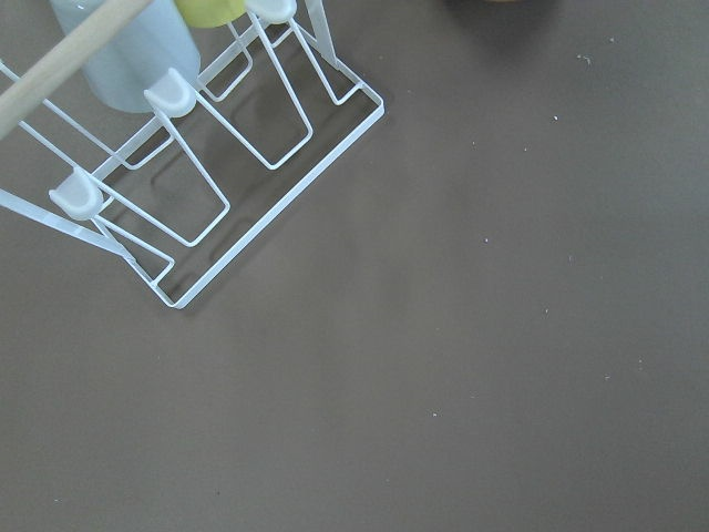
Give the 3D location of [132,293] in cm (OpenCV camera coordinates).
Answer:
(-17.5, 1.9, 40.4)

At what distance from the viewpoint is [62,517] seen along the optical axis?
0.377 meters

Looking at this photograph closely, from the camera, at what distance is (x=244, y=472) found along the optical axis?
0.370 m

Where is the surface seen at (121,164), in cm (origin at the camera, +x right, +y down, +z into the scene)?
(-19.3, -8.6, 42.6)

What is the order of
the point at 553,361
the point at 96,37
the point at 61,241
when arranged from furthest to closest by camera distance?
the point at 61,241 > the point at 553,361 > the point at 96,37

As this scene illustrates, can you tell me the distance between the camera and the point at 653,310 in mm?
361

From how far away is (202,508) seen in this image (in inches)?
14.49

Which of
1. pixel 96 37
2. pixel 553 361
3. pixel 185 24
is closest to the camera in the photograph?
pixel 96 37

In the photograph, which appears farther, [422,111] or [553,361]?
[422,111]

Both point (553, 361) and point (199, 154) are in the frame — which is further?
point (199, 154)

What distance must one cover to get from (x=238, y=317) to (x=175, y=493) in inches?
5.26

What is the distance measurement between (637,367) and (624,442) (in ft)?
0.170

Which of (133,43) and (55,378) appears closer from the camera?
(133,43)

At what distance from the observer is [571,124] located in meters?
0.393

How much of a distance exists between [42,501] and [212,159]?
289mm

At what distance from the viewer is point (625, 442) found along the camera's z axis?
347 mm

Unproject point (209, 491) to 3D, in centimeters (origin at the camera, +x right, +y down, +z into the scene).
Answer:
(-10.4, 16.0, 37.0)

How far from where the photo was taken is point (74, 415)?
0.391 metres

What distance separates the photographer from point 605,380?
0.356 meters

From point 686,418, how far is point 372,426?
212mm

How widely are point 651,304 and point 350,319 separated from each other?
21.4 cm

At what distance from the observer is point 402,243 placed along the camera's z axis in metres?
0.389

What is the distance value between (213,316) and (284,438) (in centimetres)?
10.6
